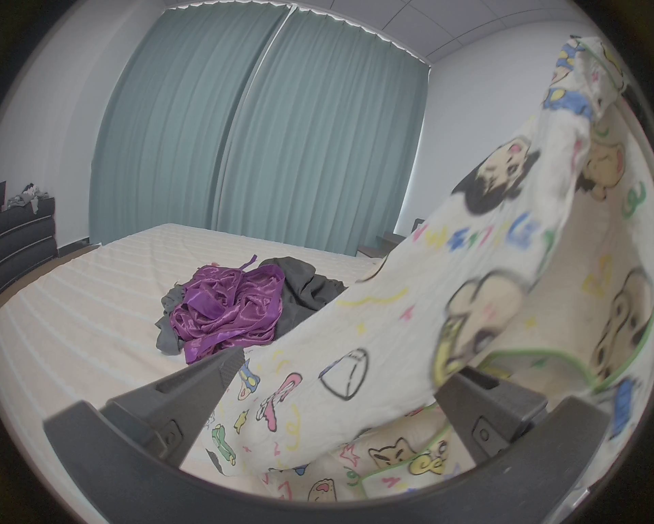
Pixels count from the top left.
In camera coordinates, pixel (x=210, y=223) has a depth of 1.33 m.
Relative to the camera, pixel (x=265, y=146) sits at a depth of 1.25 m.
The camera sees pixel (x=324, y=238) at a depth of 1.65 m.
